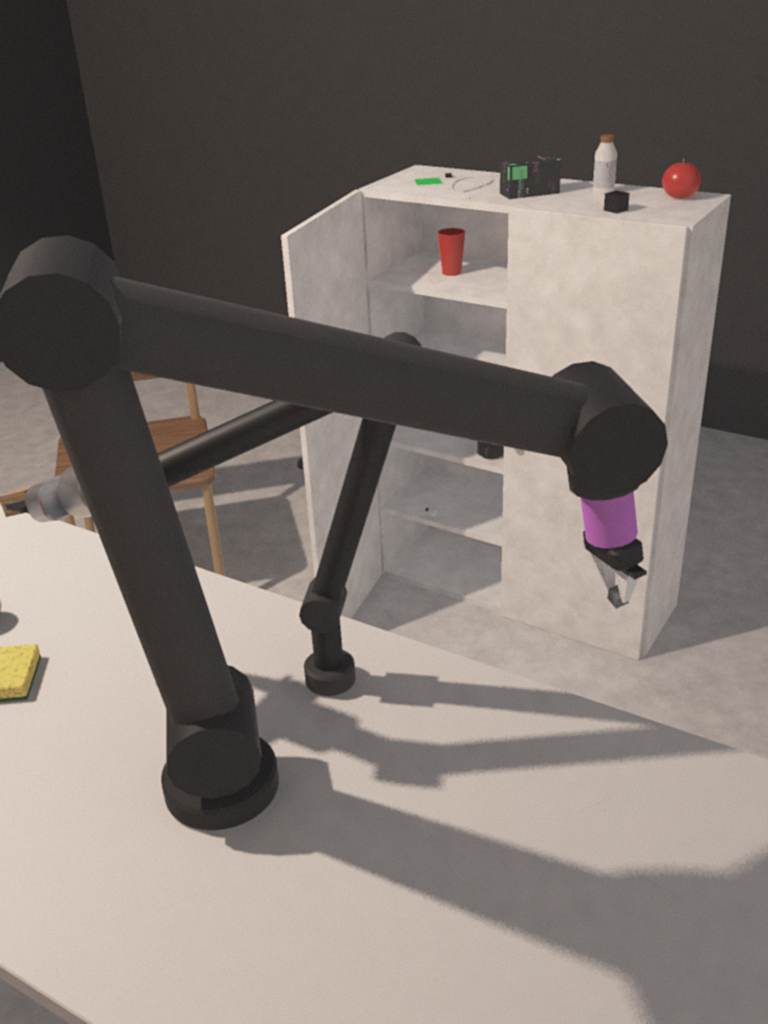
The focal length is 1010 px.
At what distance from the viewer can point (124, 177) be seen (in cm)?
491.6

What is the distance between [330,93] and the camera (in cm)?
409.2

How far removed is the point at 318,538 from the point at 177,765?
4.905 feet

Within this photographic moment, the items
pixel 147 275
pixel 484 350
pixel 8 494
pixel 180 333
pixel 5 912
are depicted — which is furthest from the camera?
pixel 147 275

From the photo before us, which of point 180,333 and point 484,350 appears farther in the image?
point 484,350

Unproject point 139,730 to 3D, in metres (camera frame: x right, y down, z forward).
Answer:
(-0.329, 0.294, 1.356)

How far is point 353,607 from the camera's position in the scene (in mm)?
2949

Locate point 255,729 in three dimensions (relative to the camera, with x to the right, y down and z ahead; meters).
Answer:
(-0.151, 0.256, 1.187)

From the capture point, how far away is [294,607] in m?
1.578

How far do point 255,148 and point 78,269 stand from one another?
3.811 metres

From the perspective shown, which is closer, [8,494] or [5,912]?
[5,912]

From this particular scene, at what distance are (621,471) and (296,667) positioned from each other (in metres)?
0.597

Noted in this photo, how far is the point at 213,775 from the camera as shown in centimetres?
116.9

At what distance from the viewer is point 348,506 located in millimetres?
1245

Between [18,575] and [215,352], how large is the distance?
0.918 meters

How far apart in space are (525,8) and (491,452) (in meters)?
1.799

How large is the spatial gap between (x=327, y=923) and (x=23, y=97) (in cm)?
443.2

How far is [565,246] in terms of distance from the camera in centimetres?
229.1

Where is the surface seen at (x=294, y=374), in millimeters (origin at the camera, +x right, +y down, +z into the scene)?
(-85, -131, 961)

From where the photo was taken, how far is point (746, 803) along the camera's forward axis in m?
1.203

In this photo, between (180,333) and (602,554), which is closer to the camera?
(180,333)

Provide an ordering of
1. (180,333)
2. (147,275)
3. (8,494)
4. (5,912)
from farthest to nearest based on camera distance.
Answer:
(147,275), (8,494), (5,912), (180,333)

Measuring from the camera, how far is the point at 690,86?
11.004 feet
